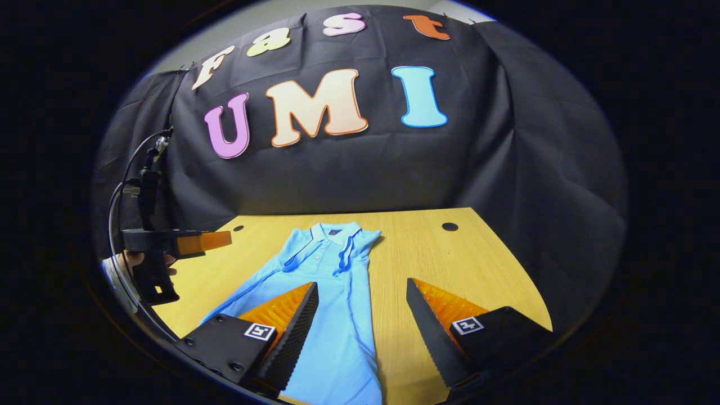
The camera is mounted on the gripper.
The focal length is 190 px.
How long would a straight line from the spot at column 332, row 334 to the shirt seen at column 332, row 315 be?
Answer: 48 mm
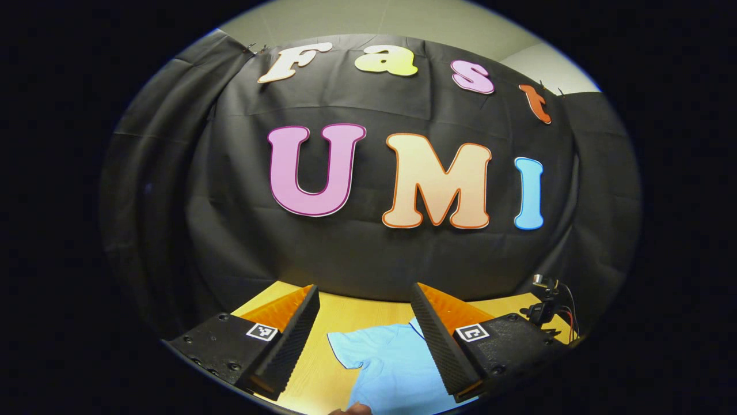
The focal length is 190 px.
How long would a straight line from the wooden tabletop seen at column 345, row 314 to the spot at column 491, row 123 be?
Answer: 854 mm
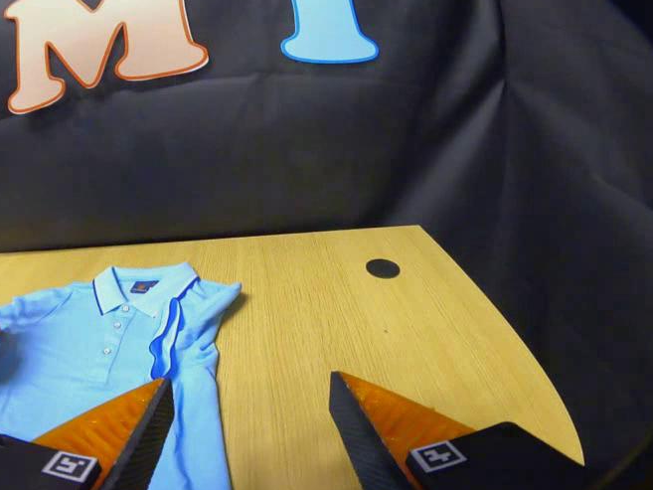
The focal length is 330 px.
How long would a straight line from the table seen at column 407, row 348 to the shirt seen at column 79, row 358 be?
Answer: 398 mm
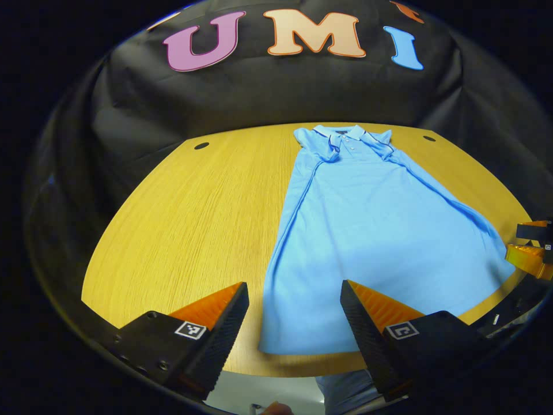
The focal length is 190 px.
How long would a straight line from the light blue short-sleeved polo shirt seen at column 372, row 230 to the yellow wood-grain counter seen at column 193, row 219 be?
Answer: 272 mm
